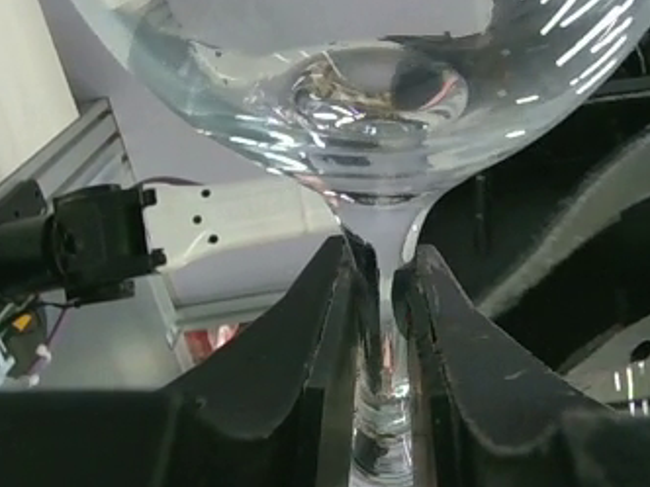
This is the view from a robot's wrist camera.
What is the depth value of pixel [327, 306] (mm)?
108 mm

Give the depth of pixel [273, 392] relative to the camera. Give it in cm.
7.9 cm

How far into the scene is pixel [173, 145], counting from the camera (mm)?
929 mm

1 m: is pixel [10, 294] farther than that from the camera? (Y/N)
N

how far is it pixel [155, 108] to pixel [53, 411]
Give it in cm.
90.9 cm

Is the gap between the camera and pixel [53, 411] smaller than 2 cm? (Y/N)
N

